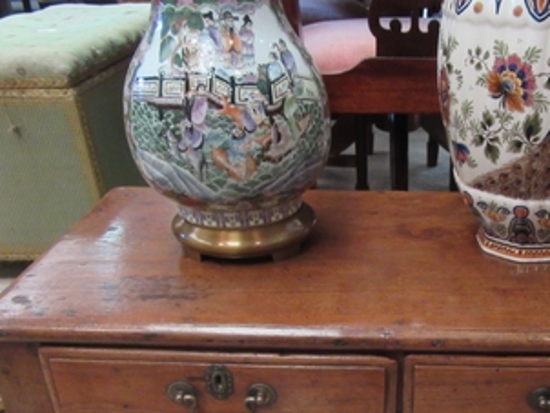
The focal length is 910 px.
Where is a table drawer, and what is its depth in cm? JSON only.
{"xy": [219, 392], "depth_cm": 97.5}
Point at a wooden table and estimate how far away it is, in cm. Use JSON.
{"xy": [397, 341], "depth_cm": 93.7}
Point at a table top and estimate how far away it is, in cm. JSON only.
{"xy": [407, 282], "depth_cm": 101.8}
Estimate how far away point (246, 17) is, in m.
0.946
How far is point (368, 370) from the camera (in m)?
0.959
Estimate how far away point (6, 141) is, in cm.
145.8
